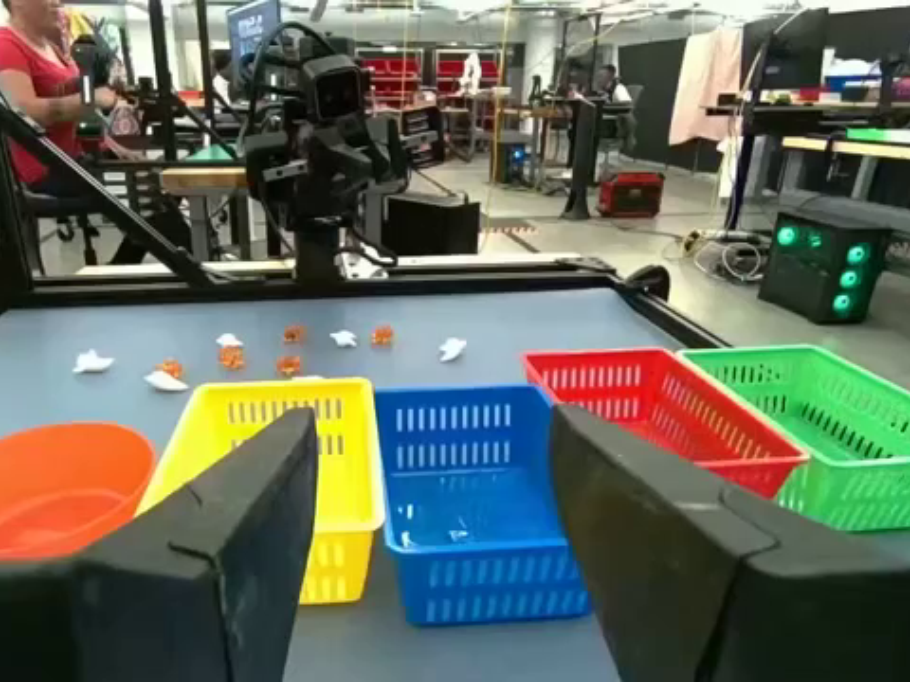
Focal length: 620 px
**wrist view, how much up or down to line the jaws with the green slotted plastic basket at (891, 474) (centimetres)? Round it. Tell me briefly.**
Roughly 12 cm down.

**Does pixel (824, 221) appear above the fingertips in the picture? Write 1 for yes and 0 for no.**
1.

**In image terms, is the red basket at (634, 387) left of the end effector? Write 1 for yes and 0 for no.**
0

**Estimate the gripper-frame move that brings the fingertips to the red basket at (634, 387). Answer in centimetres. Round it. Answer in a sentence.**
The fingertips will meet the red basket at (634, 387) after a gripper-frame move of 18 cm to the right, 14 cm down and 32 cm forward.

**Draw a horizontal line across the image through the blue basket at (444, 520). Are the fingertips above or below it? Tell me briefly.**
The fingertips appear above the blue basket at (444, 520) in the image.

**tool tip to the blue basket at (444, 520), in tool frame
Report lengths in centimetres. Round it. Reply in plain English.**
Should be 3 cm to the right, 17 cm down and 20 cm forward.

